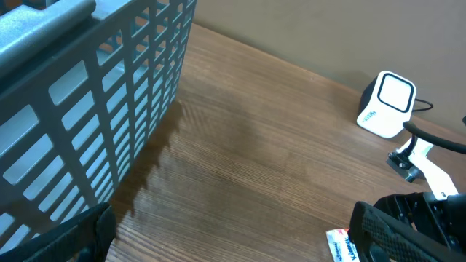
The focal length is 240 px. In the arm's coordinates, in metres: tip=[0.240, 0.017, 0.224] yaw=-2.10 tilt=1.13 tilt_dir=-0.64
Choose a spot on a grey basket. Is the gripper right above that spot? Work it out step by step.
Grey basket: at (91, 65)
Going straight down, the gripper lands: below the picture
Gap right in the picture ≈ -0.080 m
Gap up in the picture ≈ 0.077 m
Picture right, in the arm's axes = (cos(yaw), sin(yaw)) = (cos(-2.10), sin(-2.10)) = (-0.505, -0.863)
Picture up, in the arm's axes = (-sin(yaw), cos(yaw)) = (0.863, -0.505)
Move = gap right * picture right + gap up * picture up = -0.080 * (-0.505, -0.863) + 0.077 * (0.863, -0.505) = (0.107, 0.030) m
Goal = tip + move = (0.240, 0.017) + (0.107, 0.030) = (0.347, 0.047) m
Distance to move = sqrt(0.107^2 + 0.030^2) = 0.111 m
Lined up (within 0.02 m)? 0.111 >= 0.02, so no
